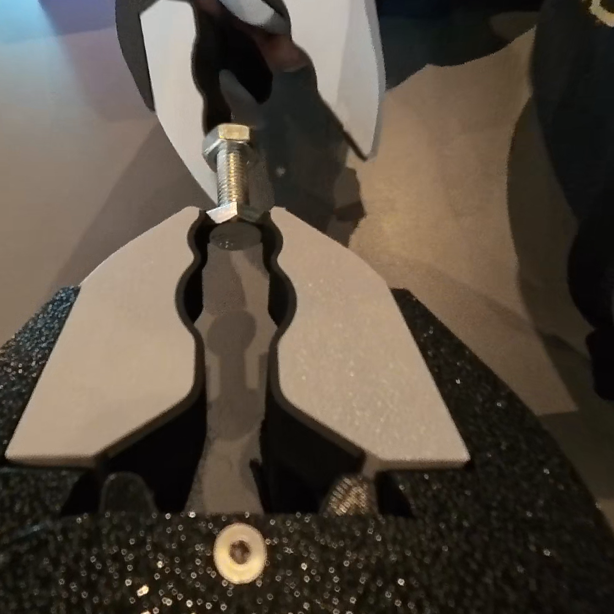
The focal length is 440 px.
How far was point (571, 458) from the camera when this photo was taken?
0.154 meters

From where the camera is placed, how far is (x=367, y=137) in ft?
0.436

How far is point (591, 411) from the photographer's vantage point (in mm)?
159

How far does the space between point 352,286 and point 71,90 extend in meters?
0.260

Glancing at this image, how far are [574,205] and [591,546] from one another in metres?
0.140

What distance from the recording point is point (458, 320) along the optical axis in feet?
0.568

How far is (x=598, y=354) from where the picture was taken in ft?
0.476

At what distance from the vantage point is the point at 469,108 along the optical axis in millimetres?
218

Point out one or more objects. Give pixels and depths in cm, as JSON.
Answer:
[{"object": "silver bolt", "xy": [235, 174], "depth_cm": 12.9}]

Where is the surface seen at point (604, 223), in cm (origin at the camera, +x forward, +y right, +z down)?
(13.5, 7.9, -2.5)

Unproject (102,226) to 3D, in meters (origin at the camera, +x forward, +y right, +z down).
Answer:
(0.201, -0.102, -0.041)

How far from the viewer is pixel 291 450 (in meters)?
0.078

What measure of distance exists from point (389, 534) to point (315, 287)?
5.0 cm

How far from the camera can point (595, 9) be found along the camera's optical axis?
14.0 cm
